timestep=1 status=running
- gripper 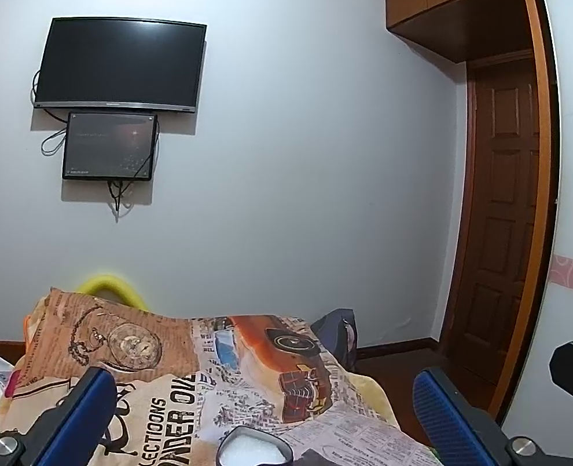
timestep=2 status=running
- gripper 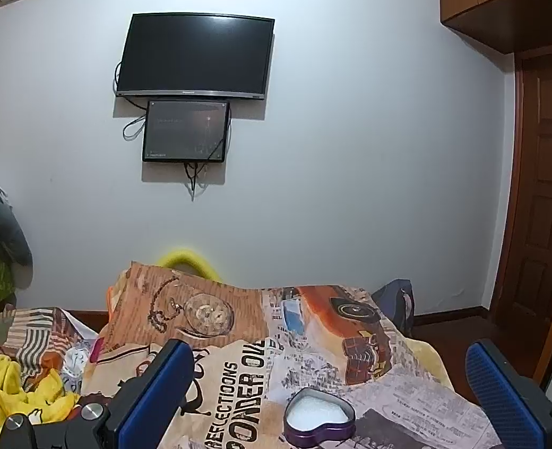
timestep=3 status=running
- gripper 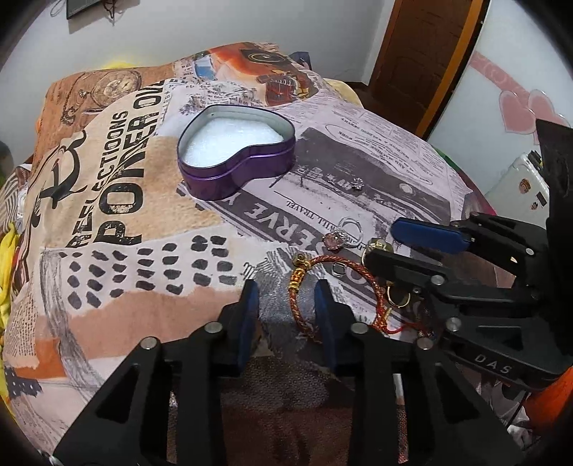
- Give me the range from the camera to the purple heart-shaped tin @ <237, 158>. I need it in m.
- Around 0.15 m.
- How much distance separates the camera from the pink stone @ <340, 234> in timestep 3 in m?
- Around 0.15 m.
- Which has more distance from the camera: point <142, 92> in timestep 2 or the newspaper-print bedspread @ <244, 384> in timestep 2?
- Point <142, 92> in timestep 2.
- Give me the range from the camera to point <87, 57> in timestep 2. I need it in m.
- Around 1.31 m.
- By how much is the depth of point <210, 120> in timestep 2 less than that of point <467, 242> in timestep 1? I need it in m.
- 0.66 m.
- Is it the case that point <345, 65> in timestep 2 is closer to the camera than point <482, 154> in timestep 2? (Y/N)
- Y.
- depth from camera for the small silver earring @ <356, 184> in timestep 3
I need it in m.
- Around 0.18 m.
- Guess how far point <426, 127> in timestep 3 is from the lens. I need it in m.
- Around 0.90 m.
